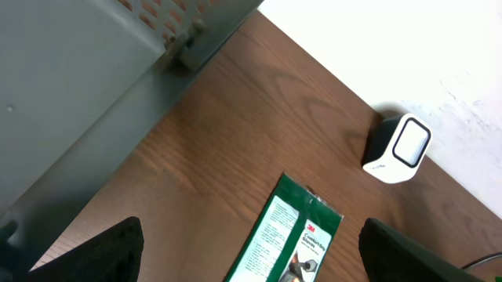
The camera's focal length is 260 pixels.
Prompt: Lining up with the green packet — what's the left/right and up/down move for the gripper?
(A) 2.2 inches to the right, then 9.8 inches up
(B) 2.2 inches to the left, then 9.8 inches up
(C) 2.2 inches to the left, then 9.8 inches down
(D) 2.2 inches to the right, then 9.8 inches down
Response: D

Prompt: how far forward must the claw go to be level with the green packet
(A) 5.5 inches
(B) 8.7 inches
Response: B

